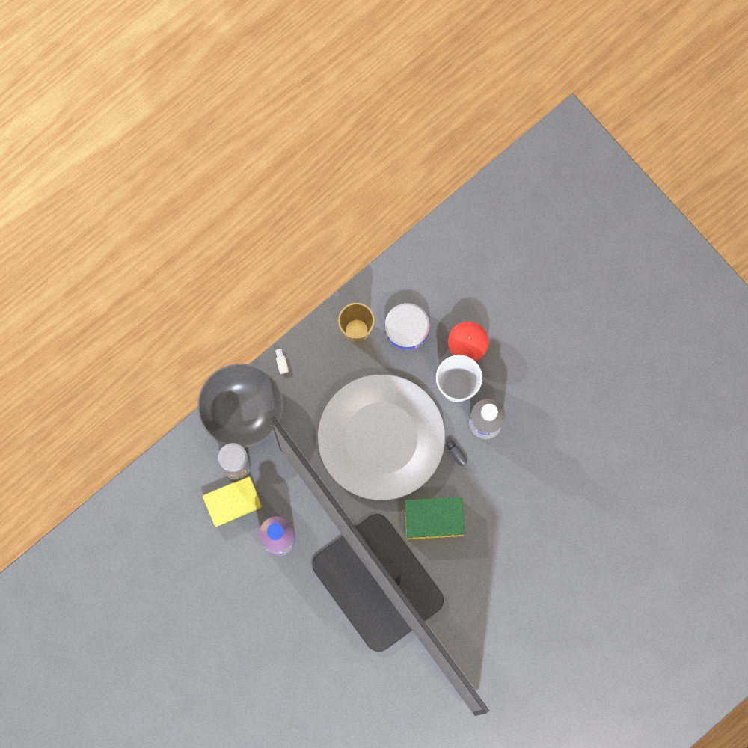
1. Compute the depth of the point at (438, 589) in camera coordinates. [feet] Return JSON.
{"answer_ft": 12.8}
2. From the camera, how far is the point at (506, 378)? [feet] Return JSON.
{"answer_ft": 13.0}
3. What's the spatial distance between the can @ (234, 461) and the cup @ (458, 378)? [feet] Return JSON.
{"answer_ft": 1.6}
